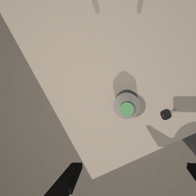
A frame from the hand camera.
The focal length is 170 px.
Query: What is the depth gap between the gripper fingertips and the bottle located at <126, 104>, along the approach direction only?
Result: roughly 23.6 cm
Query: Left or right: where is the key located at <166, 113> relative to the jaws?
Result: right
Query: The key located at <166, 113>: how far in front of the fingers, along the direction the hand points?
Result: roughly 35.7 cm
